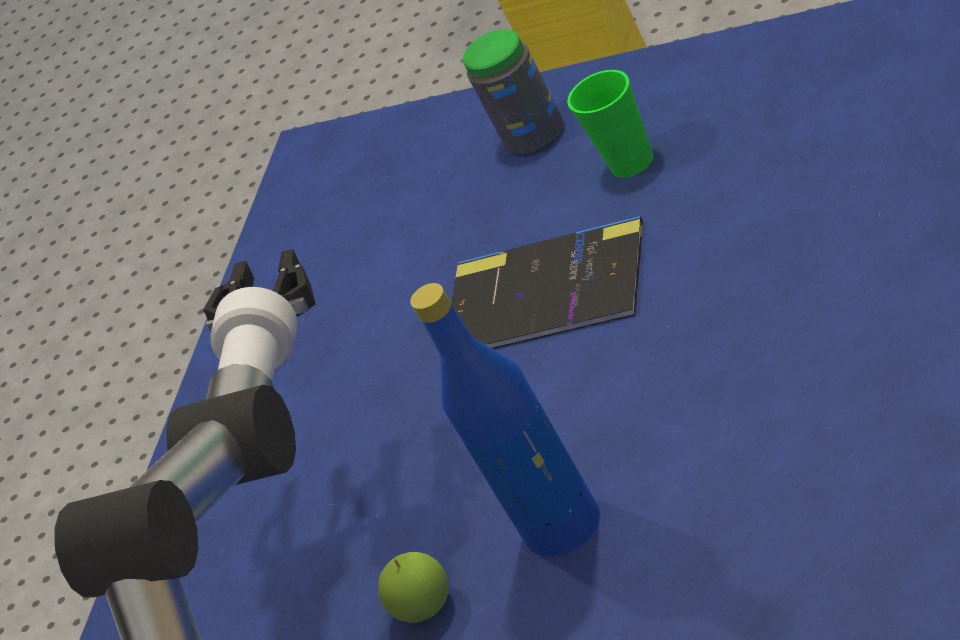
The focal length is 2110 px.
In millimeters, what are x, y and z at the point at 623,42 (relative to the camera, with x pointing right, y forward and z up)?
(229, 3364, 443)

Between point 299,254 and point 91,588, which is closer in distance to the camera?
point 91,588

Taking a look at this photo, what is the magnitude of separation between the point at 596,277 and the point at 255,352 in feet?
1.391

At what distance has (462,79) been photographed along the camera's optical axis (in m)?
4.263

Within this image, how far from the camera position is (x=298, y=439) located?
219.5cm

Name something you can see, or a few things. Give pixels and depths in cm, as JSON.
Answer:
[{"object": "jar", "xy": [512, 92], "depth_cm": 233.1}, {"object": "bottle", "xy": [508, 434], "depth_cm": 182.0}]

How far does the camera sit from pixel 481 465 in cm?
185.7

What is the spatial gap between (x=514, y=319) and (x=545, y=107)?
1.004 feet

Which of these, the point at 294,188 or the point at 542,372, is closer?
the point at 542,372

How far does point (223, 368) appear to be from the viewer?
187.9cm

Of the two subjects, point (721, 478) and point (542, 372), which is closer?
point (721, 478)

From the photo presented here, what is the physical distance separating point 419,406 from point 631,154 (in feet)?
1.199

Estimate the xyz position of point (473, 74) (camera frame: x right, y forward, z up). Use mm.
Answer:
(-7, 2330, 272)

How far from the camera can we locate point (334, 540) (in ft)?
6.753

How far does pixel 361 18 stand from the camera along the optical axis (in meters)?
4.613

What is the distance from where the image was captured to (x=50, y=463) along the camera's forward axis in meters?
3.898

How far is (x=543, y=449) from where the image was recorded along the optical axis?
184.8cm

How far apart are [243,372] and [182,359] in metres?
2.123
